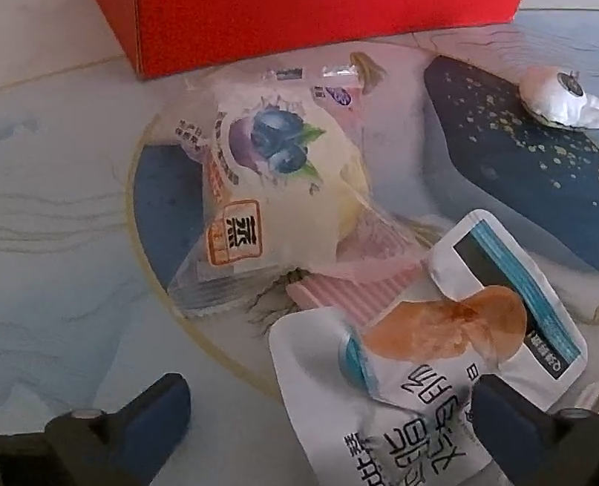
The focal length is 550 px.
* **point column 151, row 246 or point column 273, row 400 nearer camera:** Point column 273, row 400
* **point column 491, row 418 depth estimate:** 4.9 inches
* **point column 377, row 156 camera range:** 9.9 inches
